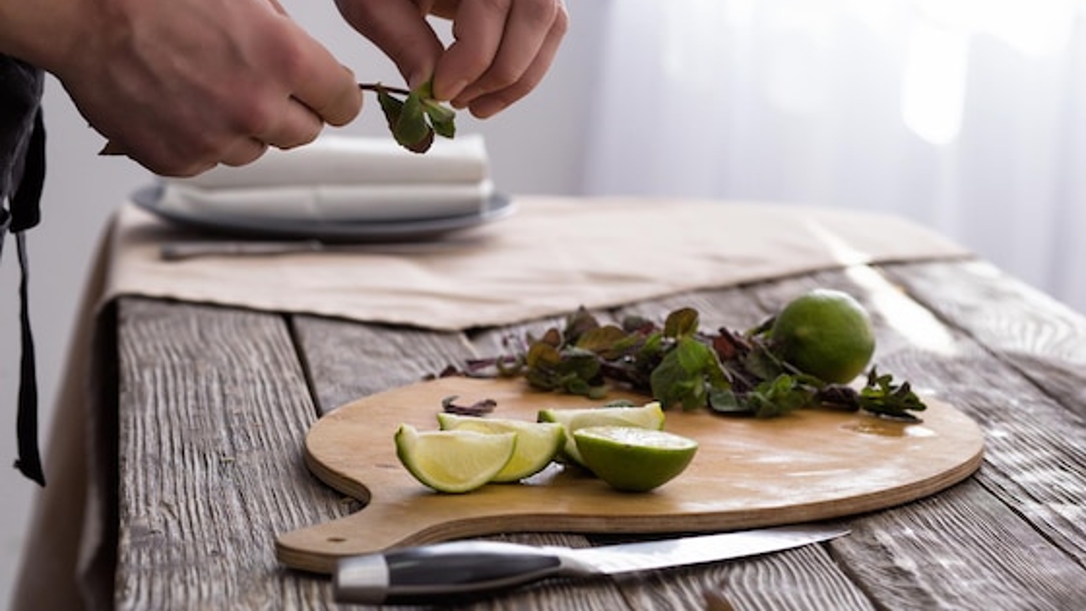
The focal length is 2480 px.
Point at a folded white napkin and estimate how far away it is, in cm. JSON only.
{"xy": [340, 185], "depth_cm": 170.1}
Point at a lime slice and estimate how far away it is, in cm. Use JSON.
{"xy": [524, 447], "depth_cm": 110.7}
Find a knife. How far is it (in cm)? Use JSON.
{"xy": [540, 565], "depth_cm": 100.6}
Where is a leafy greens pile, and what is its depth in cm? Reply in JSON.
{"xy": [687, 367], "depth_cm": 122.6}
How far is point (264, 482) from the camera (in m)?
1.121
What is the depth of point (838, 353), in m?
1.269
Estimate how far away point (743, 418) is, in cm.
122.6
